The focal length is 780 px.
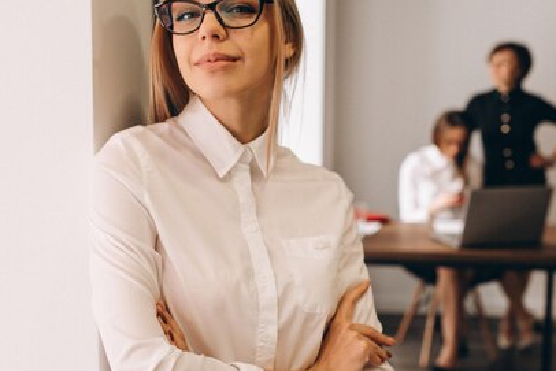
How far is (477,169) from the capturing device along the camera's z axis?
14.6ft

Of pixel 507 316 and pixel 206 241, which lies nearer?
pixel 206 241

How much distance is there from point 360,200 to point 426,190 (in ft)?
3.38

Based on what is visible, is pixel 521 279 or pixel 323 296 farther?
pixel 521 279

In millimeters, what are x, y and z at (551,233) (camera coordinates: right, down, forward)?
(1253, 220, 3502)

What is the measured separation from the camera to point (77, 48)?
43.0 inches

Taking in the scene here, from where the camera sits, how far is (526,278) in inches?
178

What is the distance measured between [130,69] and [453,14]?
4.01 m

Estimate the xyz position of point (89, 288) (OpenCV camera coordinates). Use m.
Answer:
(-0.27, 0.15, 1.14)

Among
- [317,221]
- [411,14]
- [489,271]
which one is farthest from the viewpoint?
[411,14]

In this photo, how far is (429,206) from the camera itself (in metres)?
4.13

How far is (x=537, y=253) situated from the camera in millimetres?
3089

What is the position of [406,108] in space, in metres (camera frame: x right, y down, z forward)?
(0.84, -0.50, 5.05)

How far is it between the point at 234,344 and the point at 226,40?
454 mm

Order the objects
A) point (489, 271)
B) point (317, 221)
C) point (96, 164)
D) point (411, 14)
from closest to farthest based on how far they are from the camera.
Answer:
point (96, 164) < point (317, 221) < point (489, 271) < point (411, 14)

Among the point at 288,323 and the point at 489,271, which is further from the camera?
the point at 489,271

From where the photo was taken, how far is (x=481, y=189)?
9.81 ft

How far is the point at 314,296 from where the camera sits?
1.22 m

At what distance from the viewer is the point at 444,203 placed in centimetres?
390

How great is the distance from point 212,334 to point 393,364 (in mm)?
3126

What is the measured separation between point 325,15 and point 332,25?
0.39 m

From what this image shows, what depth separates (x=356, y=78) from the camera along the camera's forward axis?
5.08 m

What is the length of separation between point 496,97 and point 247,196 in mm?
3274
